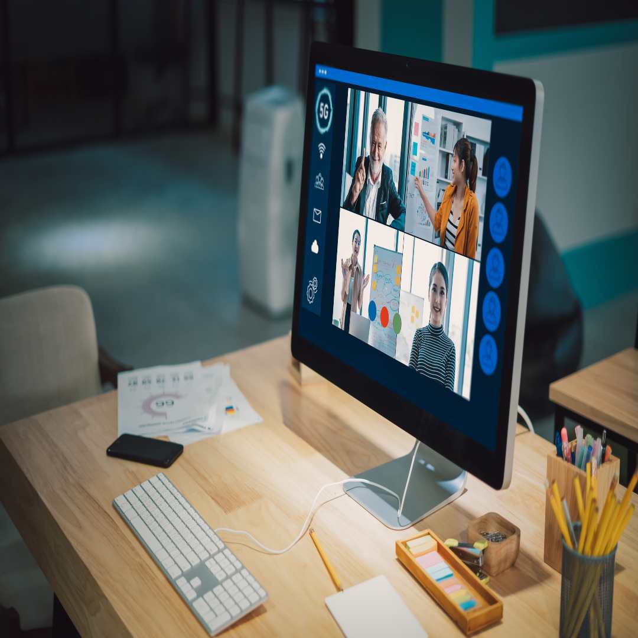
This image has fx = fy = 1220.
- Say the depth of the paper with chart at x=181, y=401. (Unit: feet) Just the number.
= 5.1
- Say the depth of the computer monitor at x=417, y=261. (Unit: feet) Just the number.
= 4.1
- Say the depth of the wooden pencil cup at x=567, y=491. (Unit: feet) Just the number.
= 4.0
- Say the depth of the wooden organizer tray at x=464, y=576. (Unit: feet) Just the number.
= 4.0
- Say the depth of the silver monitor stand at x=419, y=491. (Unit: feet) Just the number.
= 4.5
